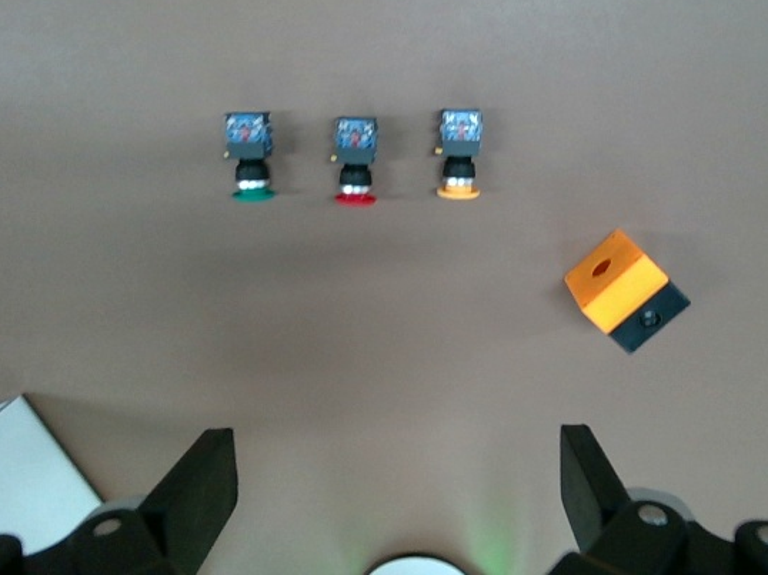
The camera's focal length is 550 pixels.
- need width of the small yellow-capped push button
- Best guess: 7.0 centimetres.
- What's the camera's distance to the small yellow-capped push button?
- The depth is 47.1 centimetres.
